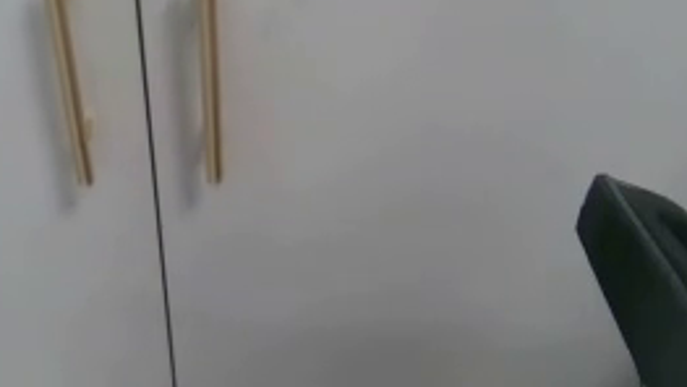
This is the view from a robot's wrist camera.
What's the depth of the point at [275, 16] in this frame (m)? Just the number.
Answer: 0.466
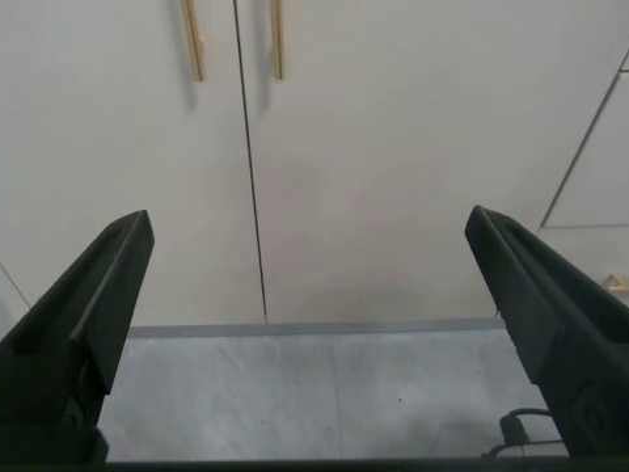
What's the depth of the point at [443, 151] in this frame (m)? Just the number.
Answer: 0.514
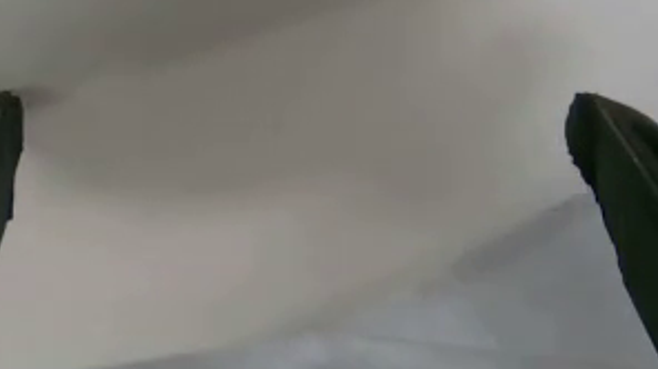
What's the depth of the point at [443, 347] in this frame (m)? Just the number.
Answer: 0.699
